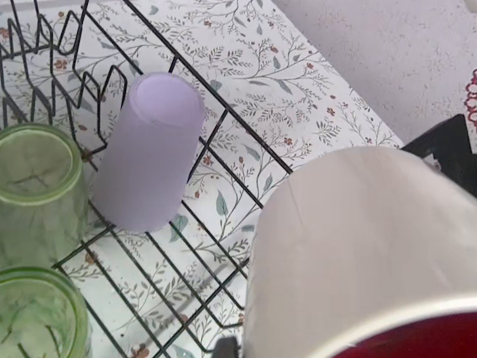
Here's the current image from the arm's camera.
Q1. If a radar at the camera scanned the scene, which of the lilac tumbler or the mug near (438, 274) would give the shorter echo delay?
A1. the mug

Q2. With two side-by-side cameras at this spot, which would have the smaller pixel offset between views: the mug or the lilac tumbler?
A2. the lilac tumbler

Q3. If the picture were gradually cropped from its right side, which of the mug or the lilac tumbler would survive longer?
A3. the lilac tumbler

Q4. Supposing the image were spun a quarter turn twice, would the mug lie to the right or left of the lilac tumbler?
A4. left

